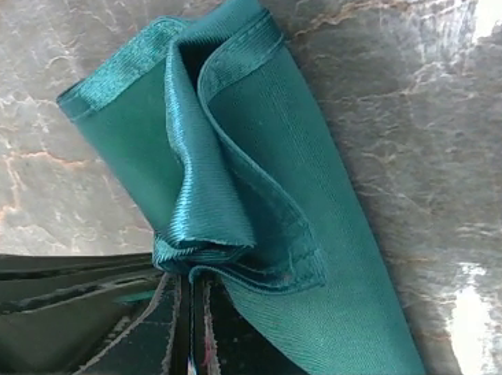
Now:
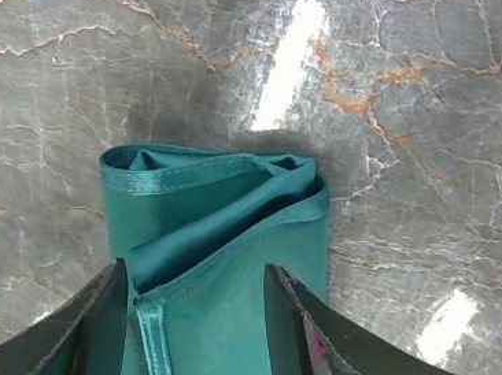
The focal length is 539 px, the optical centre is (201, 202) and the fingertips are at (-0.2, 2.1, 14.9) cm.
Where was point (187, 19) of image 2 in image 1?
out of view
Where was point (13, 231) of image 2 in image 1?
[99, 180]
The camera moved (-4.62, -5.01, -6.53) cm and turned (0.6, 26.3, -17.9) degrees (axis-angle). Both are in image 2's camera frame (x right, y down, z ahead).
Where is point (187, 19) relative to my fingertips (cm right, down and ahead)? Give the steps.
Same point in image 1: out of view, so can't triangulate
Estimated depth ~ 18.5 cm
Right of the camera = (x - centre x) * depth / focal length = (187 - 201) * 18.5 / 539 = -0.5 cm
Down from the camera = (y - centre y) * depth / focal length = (19 - 202) * 18.5 / 539 = -6.3 cm
From the fingertips = (right, down, depth) - fingertips = (-0.5, -6.3, 18.5) - (-0.2, 2.1, 14.9) = (-0.3, -8.4, 3.6) cm
Between the fingers? no
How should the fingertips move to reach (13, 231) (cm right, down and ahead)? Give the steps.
Same point in image 1: (99, 180)
Lens distortion: small
Without the rotation = (99, 180) rotated by (-0.6, -26.3, 17.9) degrees = (-185, 100)
Shift in x = -185 - 13 = -198 px
Pixels from centre = -185 - 201 = -386 px
Depth = (focal length * move right - pixels from centre * move ahead) / shift = (539 * (-4.62) - (-386) * (-6.53)) / (-198) = (-2490.18 - 2520.58) / (-198) = -5010.76 / (-198) = 25.3 cm
Right of the camera = (x - centre x) * depth / focal length = (13 - 201) * 25.3 / 539 = -8.8 cm
Down from the camera = (y - centre y) * depth / focal length = (231 - 202) * 25.3 / 539 = 1.4 cm
From the fingertips = (right, down, depth) - fingertips = (-8.8, 1.4, 25.3) - (-0.2, 2.1, 14.9) = (-8.6, -0.7, 10.4) cm
Between the fingers? no
